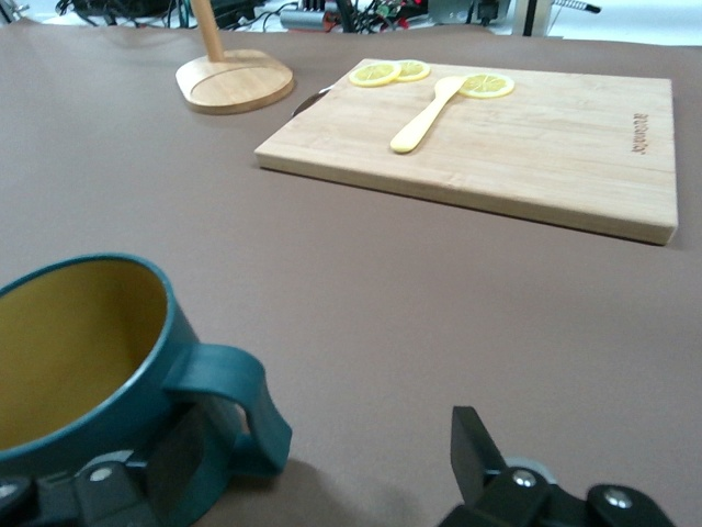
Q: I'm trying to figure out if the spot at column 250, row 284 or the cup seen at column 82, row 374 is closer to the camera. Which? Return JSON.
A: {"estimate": "cup seen at column 82, row 374"}
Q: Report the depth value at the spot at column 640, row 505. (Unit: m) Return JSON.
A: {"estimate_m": 0.093}
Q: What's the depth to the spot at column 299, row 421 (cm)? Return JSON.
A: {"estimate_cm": 21.0}
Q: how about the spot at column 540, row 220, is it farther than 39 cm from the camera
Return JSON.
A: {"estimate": false}
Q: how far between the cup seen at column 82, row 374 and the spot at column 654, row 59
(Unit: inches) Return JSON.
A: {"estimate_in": 23.3}
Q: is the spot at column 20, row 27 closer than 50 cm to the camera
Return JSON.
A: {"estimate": false}
